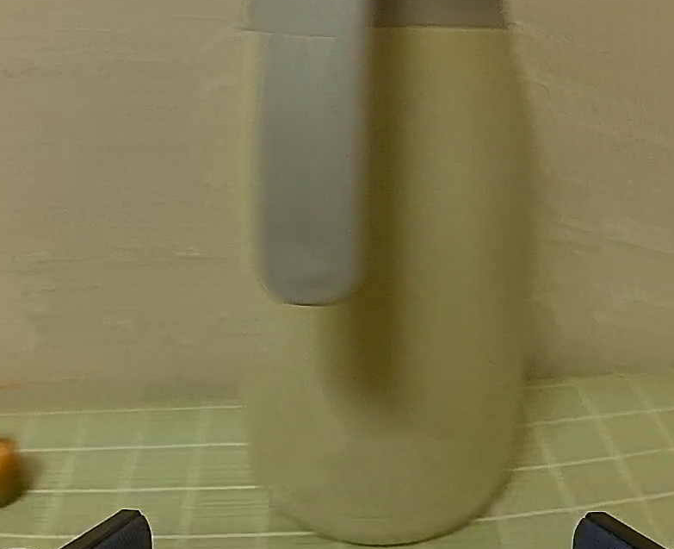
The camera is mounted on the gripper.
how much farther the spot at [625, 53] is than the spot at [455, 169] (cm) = 12
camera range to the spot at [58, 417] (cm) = 37
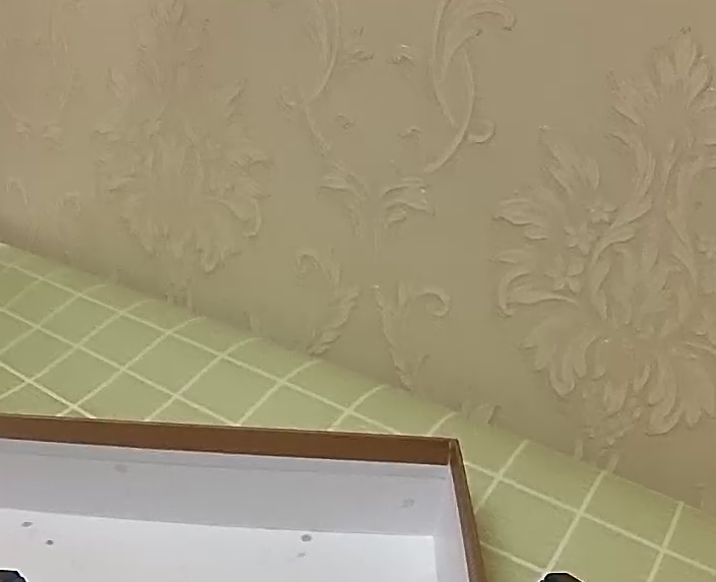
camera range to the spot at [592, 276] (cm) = 31
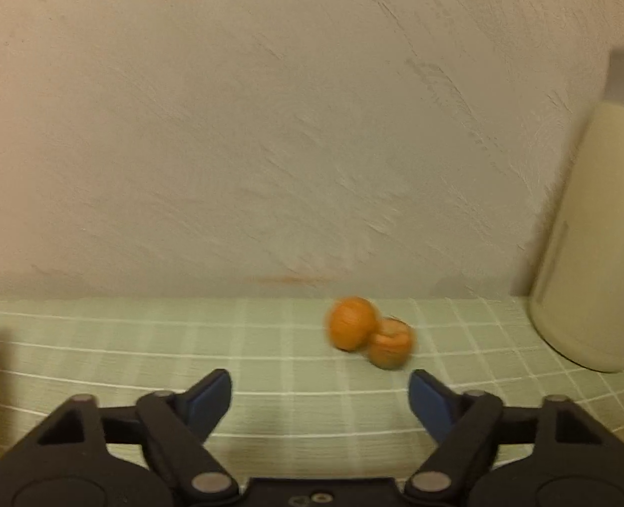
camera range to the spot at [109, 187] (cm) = 29
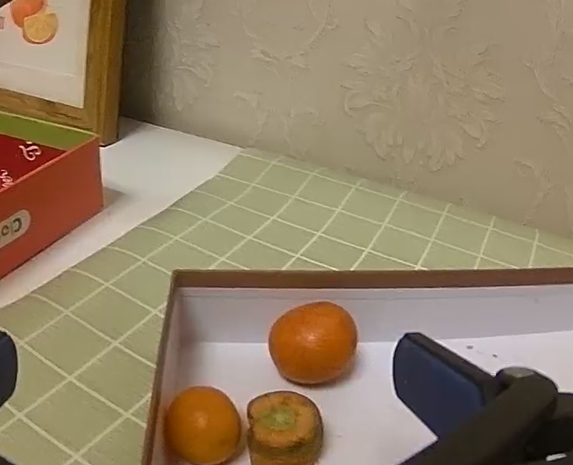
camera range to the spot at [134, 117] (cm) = 61
